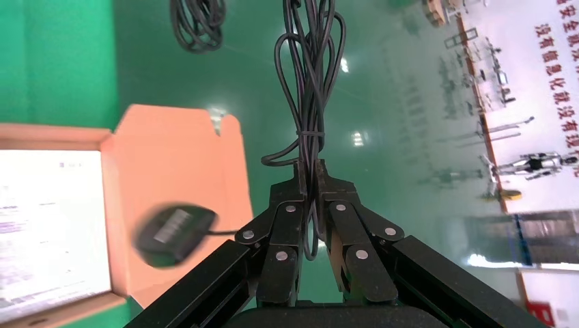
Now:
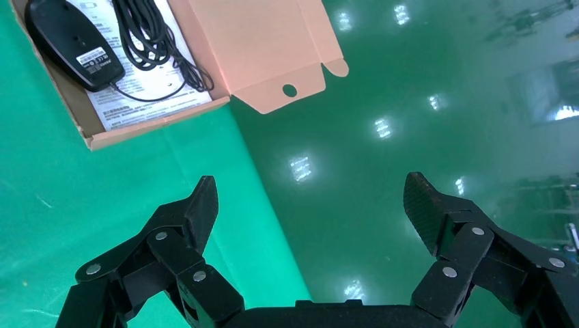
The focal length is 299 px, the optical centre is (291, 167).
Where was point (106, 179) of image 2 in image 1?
out of view
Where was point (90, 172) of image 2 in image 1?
out of view
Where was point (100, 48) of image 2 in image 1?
out of view
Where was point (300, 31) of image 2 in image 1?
[223, 227]
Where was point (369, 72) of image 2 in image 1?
hidden
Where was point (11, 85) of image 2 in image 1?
out of view
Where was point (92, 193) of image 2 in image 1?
out of view
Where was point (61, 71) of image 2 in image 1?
out of view
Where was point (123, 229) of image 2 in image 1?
out of view
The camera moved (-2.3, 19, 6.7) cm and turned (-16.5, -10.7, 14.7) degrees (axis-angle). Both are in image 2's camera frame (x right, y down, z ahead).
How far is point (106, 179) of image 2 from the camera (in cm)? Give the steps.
Same point in image 1: out of view, so can't triangulate
Depth ≈ 35.8 cm
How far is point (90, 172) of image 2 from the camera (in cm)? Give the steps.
Same point in image 1: out of view, so can't triangulate
Depth ≈ 34.9 cm
